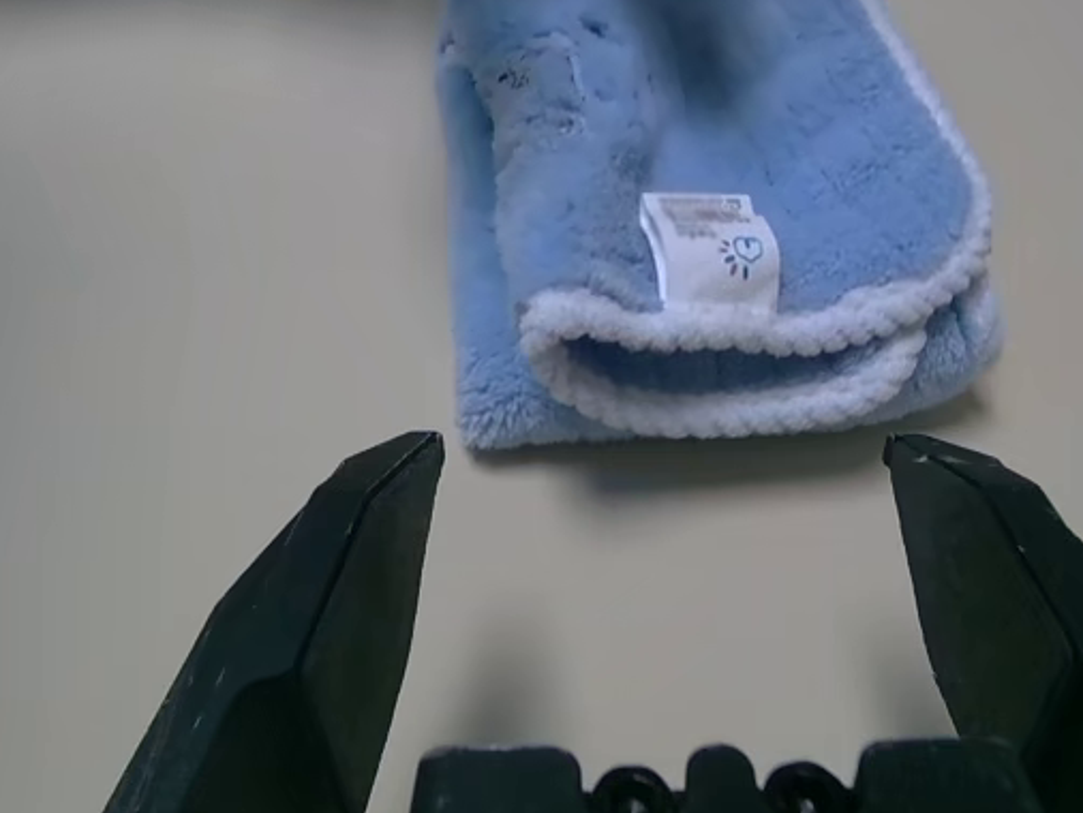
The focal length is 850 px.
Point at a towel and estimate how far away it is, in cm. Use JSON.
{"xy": [820, 262], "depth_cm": 18.4}
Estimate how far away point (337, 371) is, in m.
0.20
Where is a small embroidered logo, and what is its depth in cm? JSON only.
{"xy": [743, 251], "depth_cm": 17.6}
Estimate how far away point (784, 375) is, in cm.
17.8
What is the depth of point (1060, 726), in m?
0.08
